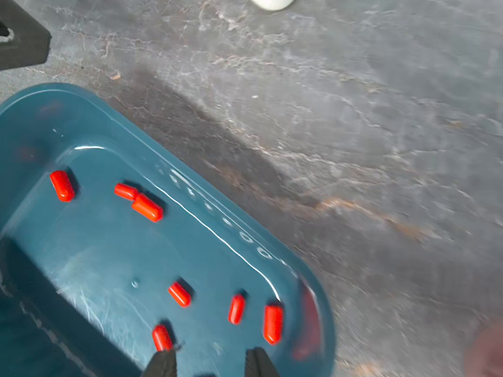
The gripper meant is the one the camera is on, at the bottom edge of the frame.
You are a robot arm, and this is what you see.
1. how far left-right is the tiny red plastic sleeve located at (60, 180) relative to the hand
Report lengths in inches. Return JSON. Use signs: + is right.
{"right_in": -4.7}
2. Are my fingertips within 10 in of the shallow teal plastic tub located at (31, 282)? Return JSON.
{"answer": true}
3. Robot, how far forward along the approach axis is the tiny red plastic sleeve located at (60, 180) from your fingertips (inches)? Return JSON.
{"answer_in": 5.9}
